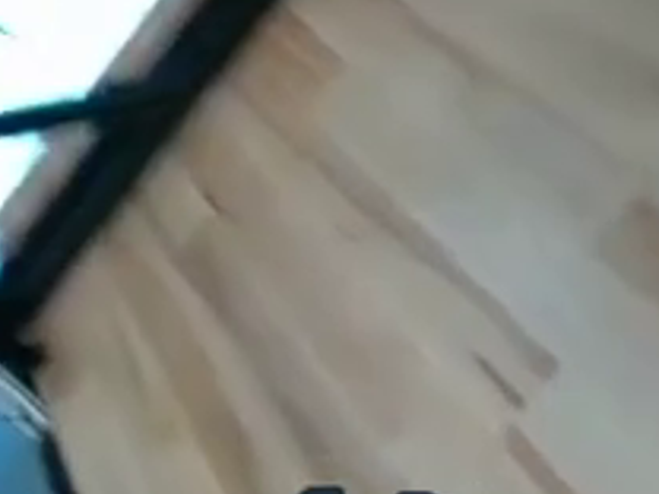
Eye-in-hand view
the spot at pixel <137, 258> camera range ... 71.7 centimetres
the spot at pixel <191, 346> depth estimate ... 63.0 centimetres
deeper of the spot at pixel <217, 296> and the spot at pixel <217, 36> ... the spot at pixel <217, 36>
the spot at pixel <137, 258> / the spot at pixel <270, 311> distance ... 16.3 centimetres
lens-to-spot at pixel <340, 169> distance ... 61.0 centimetres
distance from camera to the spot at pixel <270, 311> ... 59.2 centimetres
